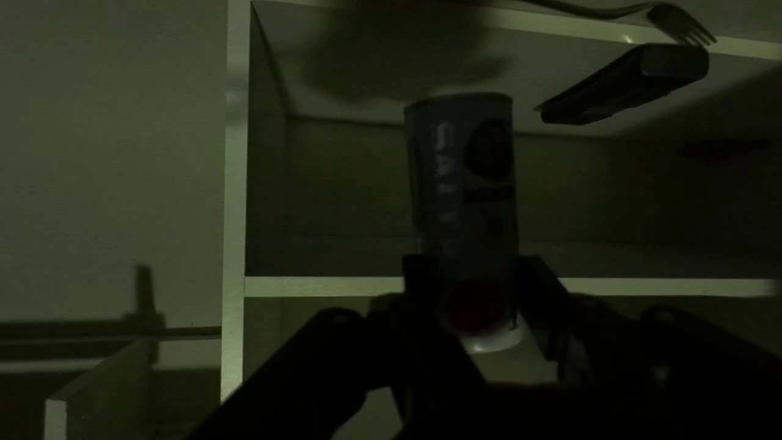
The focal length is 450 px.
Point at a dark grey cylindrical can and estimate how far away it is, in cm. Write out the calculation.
Position in the image: (457, 124)
Endpoints: (457, 95), (468, 333)
Span in the image = sqrt((468 - 457)**2 + (333 - 95)**2) = 238 px
Physical span ~ 8.2 cm
Distance = focal length * physical span / span in the image = 450 * 8.2 / 238 = 15.5 cm
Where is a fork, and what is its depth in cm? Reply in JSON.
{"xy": [688, 26], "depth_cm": 30.2}
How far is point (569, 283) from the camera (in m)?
0.319
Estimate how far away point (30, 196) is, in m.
0.613
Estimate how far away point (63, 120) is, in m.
0.613
